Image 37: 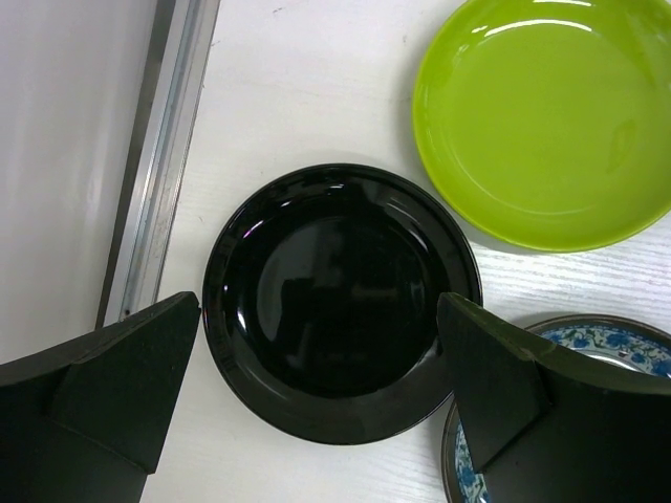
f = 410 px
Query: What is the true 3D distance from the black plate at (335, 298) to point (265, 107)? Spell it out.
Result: Five inches.
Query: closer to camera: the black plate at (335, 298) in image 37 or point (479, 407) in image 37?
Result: Point (479, 407) in image 37.
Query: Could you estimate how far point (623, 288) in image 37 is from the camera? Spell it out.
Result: Nine inches.
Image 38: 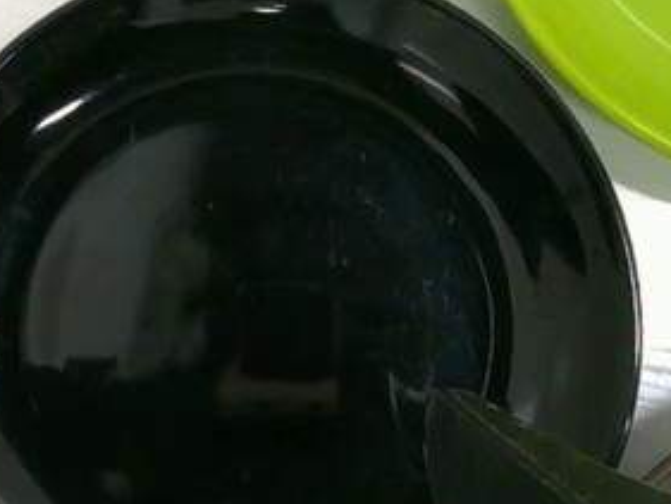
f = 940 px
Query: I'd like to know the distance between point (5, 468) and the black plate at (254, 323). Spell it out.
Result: Two inches.
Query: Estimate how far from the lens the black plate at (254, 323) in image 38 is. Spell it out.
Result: Eight inches.
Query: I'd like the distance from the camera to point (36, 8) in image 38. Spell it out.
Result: Eight inches.
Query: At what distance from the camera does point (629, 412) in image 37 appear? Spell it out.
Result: Two inches.
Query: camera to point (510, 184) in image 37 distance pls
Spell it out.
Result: Nine inches.
